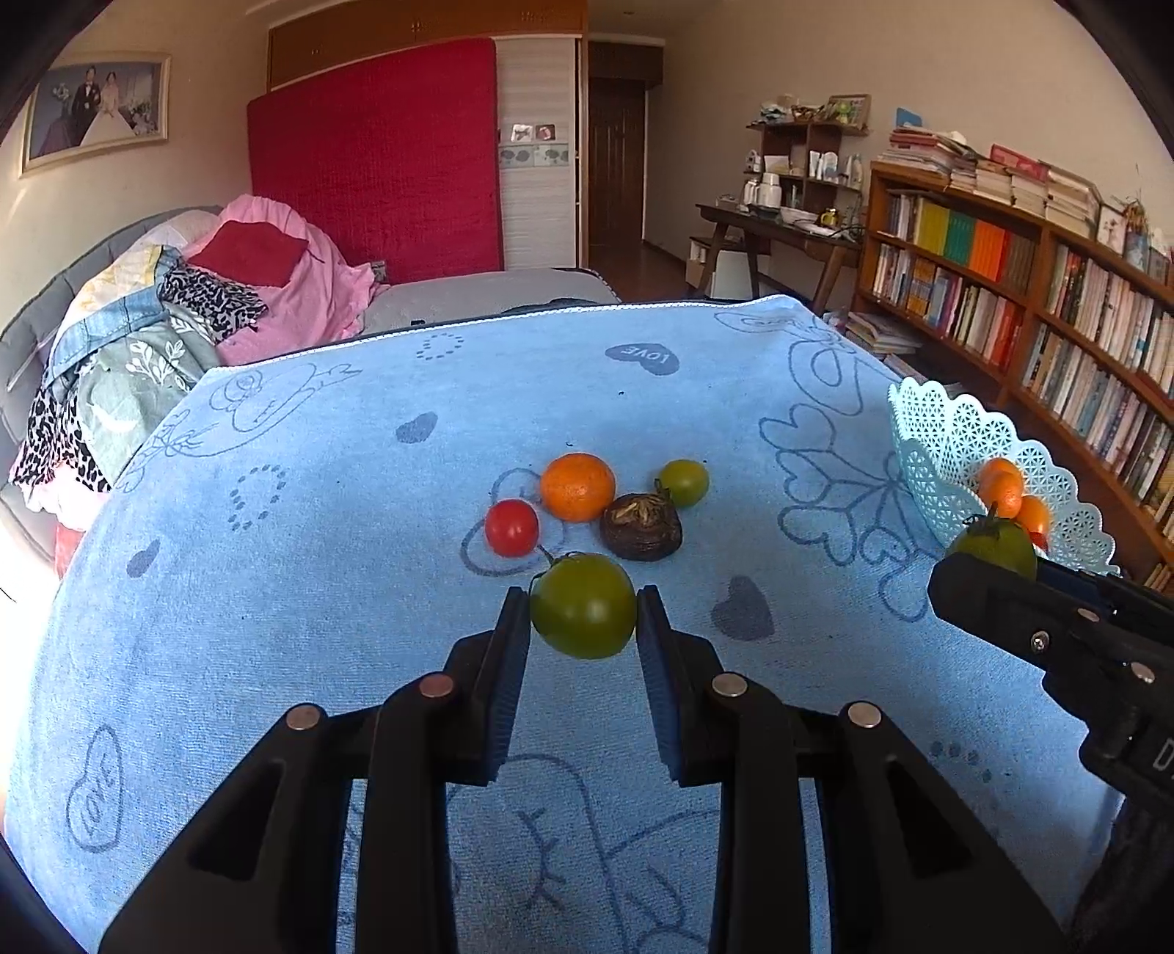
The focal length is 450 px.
With only the camera's flash lighting them and equally reflective surfaces, which should I tell someone will look dimmer, the green tomato located at (584, 606) or the dark brown fruit located at (643, 527)?
Answer:
the dark brown fruit
Suppose the green tomato located at (584, 606) and the dark brown fruit located at (643, 527) were aligned directly in front of the lens, one behind the other. Which would hide the other, the dark brown fruit located at (643, 527) or the green tomato located at (584, 606)?
Answer:
the green tomato
